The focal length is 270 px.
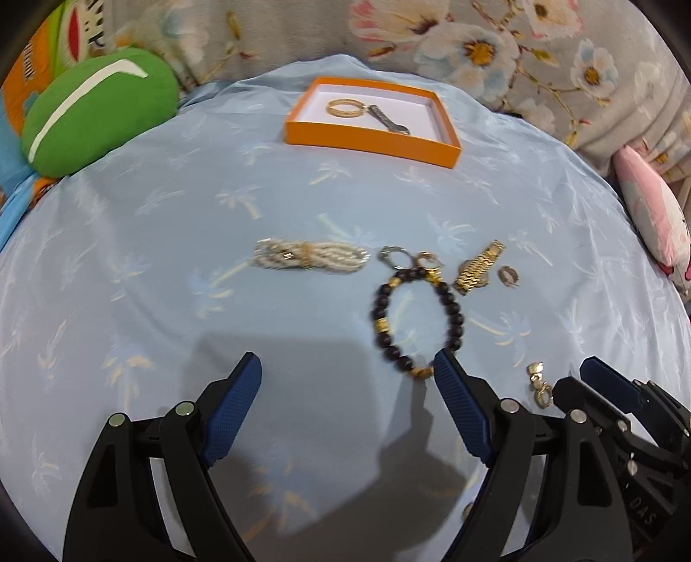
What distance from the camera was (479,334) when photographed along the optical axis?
0.474 ft

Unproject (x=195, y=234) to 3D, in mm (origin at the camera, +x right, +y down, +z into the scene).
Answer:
(-110, -34, 171)

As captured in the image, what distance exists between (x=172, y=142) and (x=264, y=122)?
0.134 metres

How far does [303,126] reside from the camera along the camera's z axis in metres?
0.258

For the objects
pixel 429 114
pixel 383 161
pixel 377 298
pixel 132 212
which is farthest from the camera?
pixel 429 114

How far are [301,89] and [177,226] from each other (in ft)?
1.196

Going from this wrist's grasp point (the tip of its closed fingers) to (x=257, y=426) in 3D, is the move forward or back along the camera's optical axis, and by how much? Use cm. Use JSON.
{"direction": "back", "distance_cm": 2.9}

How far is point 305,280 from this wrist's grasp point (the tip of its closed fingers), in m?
0.050

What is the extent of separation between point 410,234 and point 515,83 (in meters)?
0.540

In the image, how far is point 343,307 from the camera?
0.148 m

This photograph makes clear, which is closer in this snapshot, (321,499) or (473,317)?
(321,499)

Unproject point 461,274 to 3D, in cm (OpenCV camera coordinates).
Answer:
(8.0, -0.4, 17.0)

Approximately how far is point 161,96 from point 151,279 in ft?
1.450

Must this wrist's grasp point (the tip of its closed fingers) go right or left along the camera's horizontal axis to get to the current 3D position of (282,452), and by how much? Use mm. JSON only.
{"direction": "left", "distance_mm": 28}

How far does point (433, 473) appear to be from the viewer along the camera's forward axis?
0.094 m

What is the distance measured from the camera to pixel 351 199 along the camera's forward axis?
21.4 cm

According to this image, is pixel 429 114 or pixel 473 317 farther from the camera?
pixel 429 114

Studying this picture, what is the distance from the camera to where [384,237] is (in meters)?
0.188

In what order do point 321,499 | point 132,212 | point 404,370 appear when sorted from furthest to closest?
1. point 132,212
2. point 404,370
3. point 321,499

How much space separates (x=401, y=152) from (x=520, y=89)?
440 millimetres

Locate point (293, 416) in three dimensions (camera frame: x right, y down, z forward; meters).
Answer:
(-0.023, 0.061, 0.108)

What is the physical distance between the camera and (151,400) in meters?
0.098

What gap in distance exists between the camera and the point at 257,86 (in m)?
0.370

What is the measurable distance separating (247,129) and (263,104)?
101 mm

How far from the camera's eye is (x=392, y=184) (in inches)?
9.39

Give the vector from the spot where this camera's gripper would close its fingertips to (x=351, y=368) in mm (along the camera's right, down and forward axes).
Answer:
(3, 9, -5)
